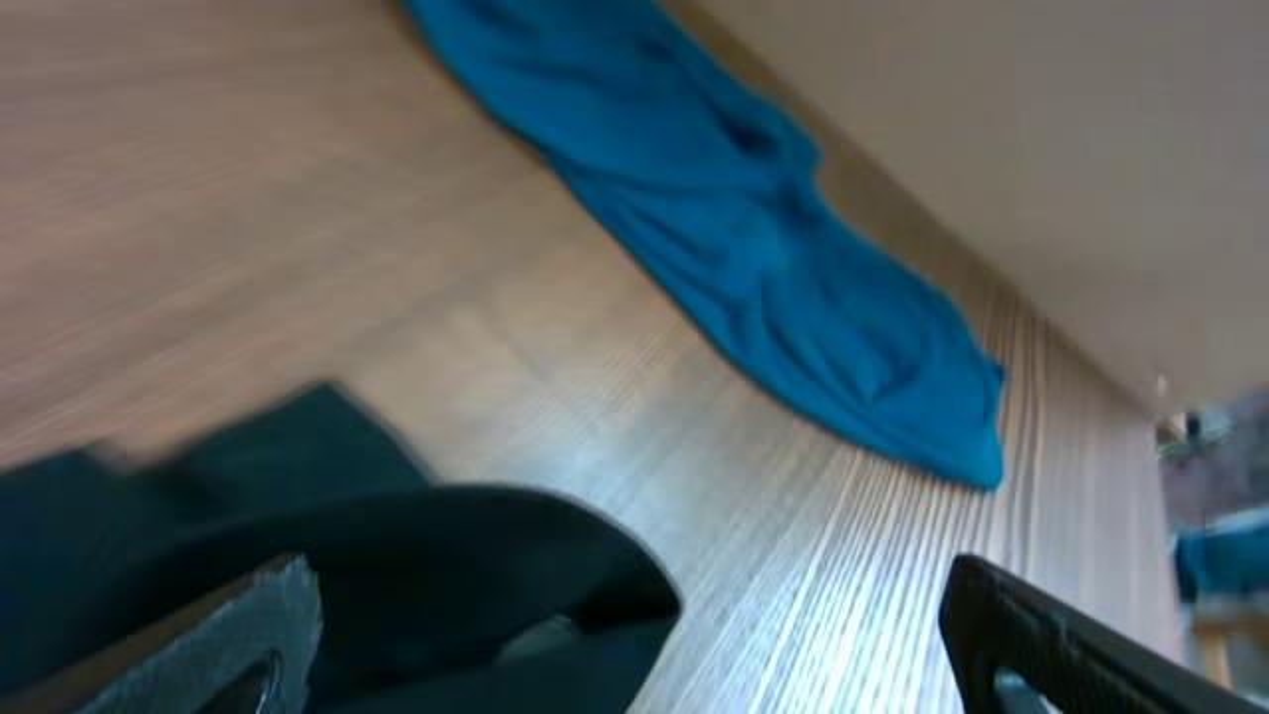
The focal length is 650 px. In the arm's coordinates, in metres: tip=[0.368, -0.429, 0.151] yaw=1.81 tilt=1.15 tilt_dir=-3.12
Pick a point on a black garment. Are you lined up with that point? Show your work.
Black garment: at (472, 586)
Going straight down, the gripper lands: below the image
Gap right in the image ≈ 0.003 m
Gap up in the image ≈ 0.035 m
Image right, in the arm's axes = (cos(yaw), sin(yaw)) = (cos(1.81), sin(1.81)) = (-0.237, 0.972)
Image up, in the arm's axes = (-sin(yaw), cos(yaw)) = (-0.972, -0.237)
Move = gap right · image right + gap up · image up = 0.003 · (-0.237, 0.972) + 0.035 · (-0.972, -0.237) = (-0.035, -0.005) m
New position = tip + move = (0.368, -0.429) + (-0.035, -0.005) = (0.333, -0.434) m
Distance to move = √((-0.035)² + (-0.005)²) = 0.035 m
Lined up (within 0.02 m)? 0.035 ≥ 0.02, so no
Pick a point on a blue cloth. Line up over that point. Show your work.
Blue cloth: at (681, 157)
Going straight down, the gripper lands: below the image
Gap right in the image ≈ 0.099 m
Gap up in the image ≈ 0.338 m
Image right, in the arm's axes = (cos(yaw), sin(yaw)) = (cos(1.81), sin(1.81)) = (-0.237, 0.972)
Image up, in the arm's axes = (-sin(yaw), cos(yaw)) = (-0.972, -0.237)
Move = gap right · image right + gap up · image up = 0.099 · (-0.237, 0.972) + 0.338 · (-0.972, -0.237) = (-0.352, 0.016) m
New position = tip + move = (0.368, -0.429) + (-0.352, 0.016) = (0.016, -0.413) m
Distance to move = √((-0.352)² + 0.016²) = 0.352 m
Lined up before the move (within 0.02 m)? 0.352 ≥ 0.02, so no
